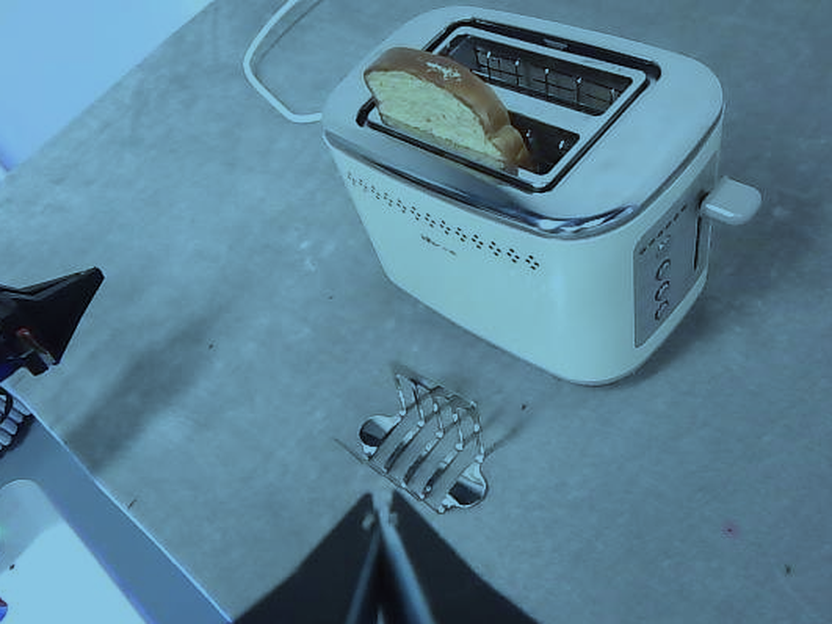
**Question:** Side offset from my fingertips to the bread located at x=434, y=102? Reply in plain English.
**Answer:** About 3.0 cm right.

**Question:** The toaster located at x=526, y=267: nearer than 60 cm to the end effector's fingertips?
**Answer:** Yes.

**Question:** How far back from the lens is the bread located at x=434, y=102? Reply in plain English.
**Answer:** It's 41.0 cm away.

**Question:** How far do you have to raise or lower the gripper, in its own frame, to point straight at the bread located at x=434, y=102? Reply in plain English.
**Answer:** Target offset 7.0 cm up.

